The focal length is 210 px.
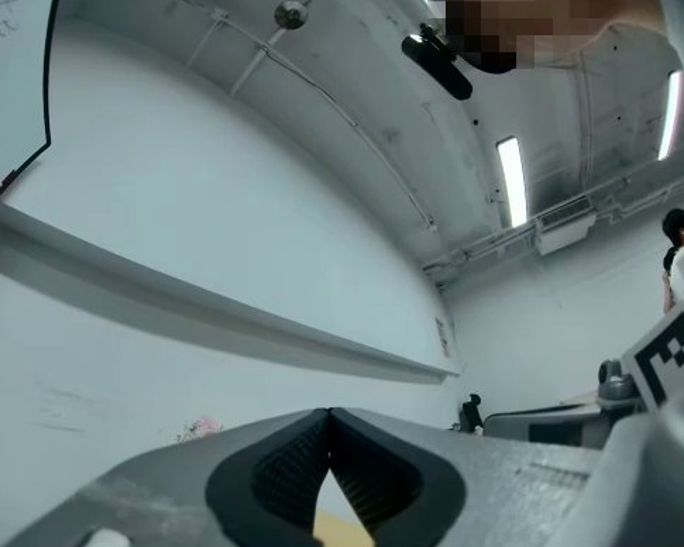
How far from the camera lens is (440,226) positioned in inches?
110.82

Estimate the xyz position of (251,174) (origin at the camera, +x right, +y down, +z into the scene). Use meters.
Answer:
(-0.482, -0.557, 1.063)

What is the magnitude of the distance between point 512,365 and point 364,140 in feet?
11.090

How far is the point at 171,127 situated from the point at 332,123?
1258 millimetres

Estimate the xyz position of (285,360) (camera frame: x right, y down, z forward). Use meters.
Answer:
(-0.258, 0.401, 0.905)

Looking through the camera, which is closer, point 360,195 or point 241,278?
point 241,278

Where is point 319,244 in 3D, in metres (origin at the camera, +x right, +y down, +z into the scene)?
(-0.133, -0.174, 1.262)

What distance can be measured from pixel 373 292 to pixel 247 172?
3.670 ft

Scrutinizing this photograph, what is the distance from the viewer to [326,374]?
1058mm

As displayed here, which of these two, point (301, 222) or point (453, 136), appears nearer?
point (301, 222)

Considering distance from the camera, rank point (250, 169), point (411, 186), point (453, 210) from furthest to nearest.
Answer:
1. point (453, 210)
2. point (411, 186)
3. point (250, 169)

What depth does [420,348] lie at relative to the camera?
1849 mm

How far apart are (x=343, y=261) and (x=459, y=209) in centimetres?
206.5

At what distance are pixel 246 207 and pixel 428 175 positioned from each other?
206.2 cm

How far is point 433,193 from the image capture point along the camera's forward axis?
7.903ft

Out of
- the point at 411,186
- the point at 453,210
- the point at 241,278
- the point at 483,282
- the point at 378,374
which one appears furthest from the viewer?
the point at 483,282

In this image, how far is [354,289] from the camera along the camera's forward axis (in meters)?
1.348

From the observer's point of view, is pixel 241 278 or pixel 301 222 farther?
pixel 301 222

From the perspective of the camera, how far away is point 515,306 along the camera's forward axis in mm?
2780

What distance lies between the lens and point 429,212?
2.621m

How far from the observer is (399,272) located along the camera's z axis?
2235mm

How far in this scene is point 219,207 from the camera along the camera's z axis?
2.616ft

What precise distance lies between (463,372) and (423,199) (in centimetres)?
257.4
